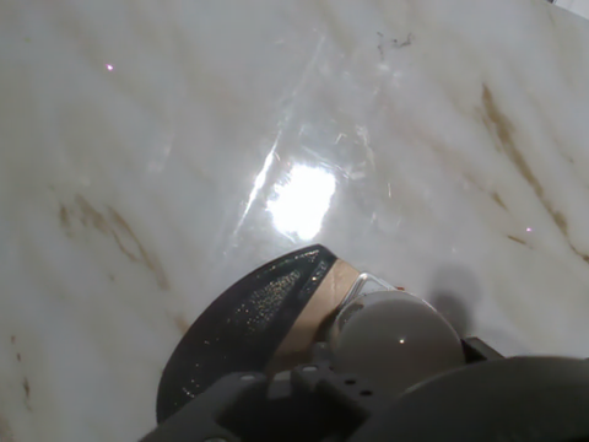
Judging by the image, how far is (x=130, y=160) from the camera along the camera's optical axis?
0.312 metres

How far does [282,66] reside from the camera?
1.049 feet

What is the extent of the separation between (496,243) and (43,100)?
0.268 m

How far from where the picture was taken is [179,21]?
31.9 cm

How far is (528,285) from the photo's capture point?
31.5cm

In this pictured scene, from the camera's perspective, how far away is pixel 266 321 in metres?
0.282

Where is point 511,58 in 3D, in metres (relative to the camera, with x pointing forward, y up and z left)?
(0.325, 0.095, -0.126)

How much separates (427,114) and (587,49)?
103 mm

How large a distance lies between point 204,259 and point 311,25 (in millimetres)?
148

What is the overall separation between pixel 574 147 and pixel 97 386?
30.0 cm

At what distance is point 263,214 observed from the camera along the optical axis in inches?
12.32

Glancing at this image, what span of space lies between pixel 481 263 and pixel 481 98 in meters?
0.095

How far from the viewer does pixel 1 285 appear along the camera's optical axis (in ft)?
1.000

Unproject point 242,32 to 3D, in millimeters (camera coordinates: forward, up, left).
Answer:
(320, 108, 30)

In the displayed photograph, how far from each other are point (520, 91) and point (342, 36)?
10.8cm

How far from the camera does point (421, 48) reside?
32.3 cm

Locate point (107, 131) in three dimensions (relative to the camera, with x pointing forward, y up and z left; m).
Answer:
(0.313, 0.050, 0.105)

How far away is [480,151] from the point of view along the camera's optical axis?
320mm
